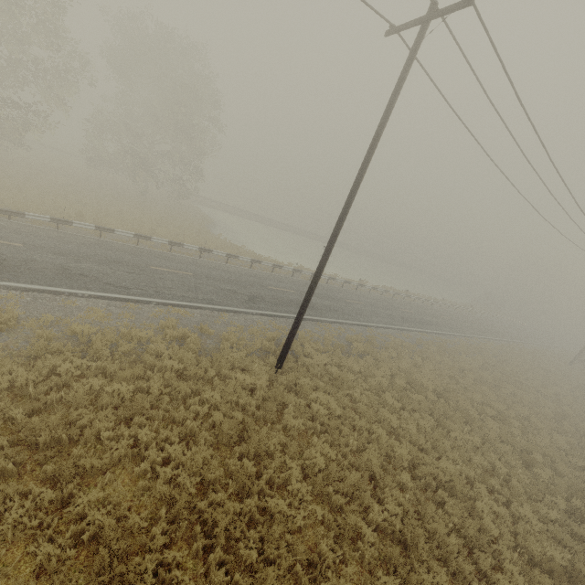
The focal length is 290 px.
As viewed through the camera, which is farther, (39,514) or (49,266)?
(49,266)

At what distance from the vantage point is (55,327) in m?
9.34

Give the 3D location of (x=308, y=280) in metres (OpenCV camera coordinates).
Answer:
(1.48, -1.14, 26.98)

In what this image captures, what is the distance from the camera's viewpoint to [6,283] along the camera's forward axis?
33.5ft

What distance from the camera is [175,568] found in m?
5.20

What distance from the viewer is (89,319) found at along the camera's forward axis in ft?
33.9

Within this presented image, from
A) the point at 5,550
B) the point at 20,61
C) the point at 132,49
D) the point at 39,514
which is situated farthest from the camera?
the point at 132,49

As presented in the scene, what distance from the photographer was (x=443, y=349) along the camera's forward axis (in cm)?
2192

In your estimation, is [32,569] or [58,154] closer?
[32,569]

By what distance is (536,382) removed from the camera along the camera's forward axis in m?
22.2

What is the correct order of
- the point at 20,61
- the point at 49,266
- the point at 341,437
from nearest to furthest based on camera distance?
the point at 341,437 < the point at 49,266 < the point at 20,61

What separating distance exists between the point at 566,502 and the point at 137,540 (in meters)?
13.2

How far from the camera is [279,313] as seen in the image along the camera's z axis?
16.8 metres

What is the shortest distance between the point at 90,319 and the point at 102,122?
28683 millimetres

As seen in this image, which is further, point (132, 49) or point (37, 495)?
point (132, 49)

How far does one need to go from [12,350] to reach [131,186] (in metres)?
34.8

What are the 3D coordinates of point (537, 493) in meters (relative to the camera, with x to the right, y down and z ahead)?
(8.80, 7.22, 10.53)

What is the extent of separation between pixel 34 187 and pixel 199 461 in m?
26.4

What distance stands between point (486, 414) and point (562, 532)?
5670 millimetres

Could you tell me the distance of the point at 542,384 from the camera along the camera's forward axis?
23.1m
